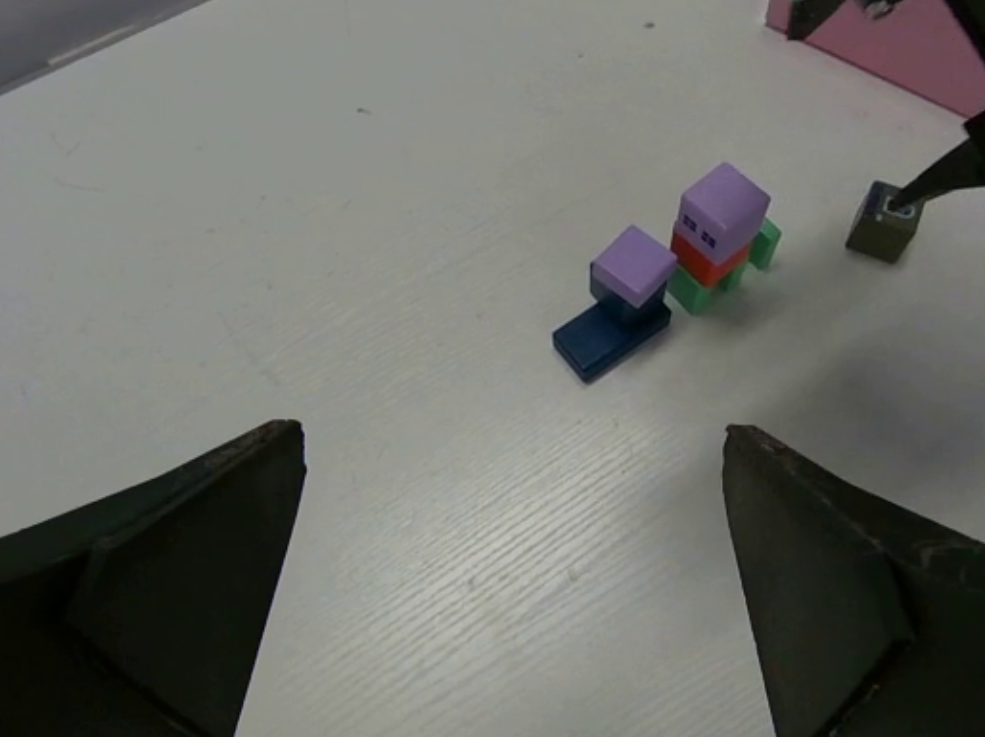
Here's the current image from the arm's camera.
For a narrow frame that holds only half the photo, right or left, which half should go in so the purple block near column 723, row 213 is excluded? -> left
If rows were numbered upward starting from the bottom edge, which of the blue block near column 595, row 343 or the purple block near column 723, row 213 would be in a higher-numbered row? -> the purple block
